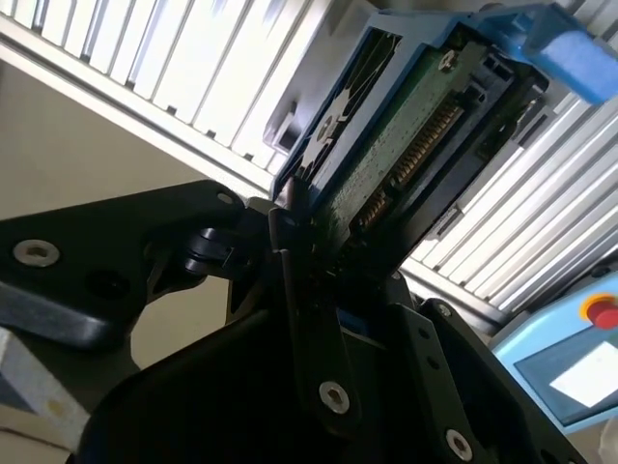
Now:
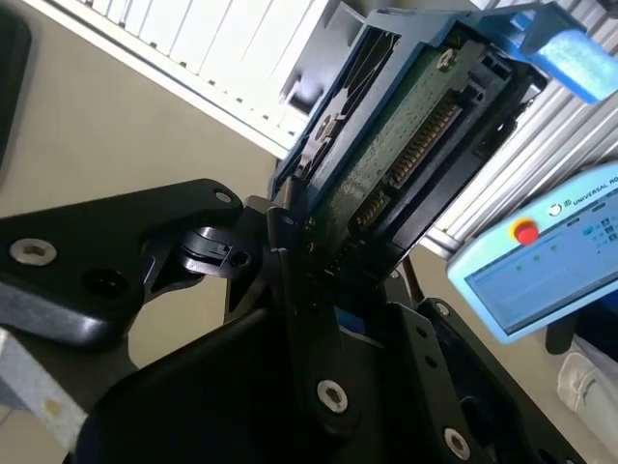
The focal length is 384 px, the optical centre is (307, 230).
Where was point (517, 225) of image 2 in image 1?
[591, 302]
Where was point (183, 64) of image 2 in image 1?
[132, 86]
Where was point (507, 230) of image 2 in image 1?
[577, 308]
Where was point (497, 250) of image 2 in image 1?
[561, 332]
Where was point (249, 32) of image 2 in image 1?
[222, 41]
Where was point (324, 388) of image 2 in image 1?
on the gripper
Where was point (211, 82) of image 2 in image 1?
[172, 111]
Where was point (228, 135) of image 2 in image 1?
hidden
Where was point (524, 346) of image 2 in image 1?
hidden
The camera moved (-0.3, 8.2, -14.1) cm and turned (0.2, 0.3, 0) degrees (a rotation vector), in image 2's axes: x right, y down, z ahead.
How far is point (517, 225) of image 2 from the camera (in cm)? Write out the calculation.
Match in image 1: (591, 302)
Lens distortion: small
Corrected for the turn = (591, 302) rotated by (-0.2, -0.3, 0) degrees = (588, 303)
Shift in y = 303 - 225 = 78 px
Pixels from centre = 303 - 230 = 73 px
Depth = (focal length · move down - pixels from centre · move ahead) / shift = (384 · 8.2 - 73 · (-14.1)) / 78 = (3148.8 - (-1029.3)) / 78 = 4178.1 / 78 = 53.6 cm
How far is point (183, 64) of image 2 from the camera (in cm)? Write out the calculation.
Match in image 1: (132, 86)
Lens distortion: small
Corrected for the turn = (132, 86) rotated by (-0.2, -0.3, 0) degrees = (130, 87)
Shift in x = 130 - 183 = -53 px
Pixels from centre = 130 - 307 = -177 px
Depth = (focal length · move right - pixels from centre · move ahead) / shift = (384 · (-0.3) - (-177) · (-14.1)) / (-53) = (-115.2 - 2495.7) / (-53) = -2610.9 / (-53) = 49.3 cm
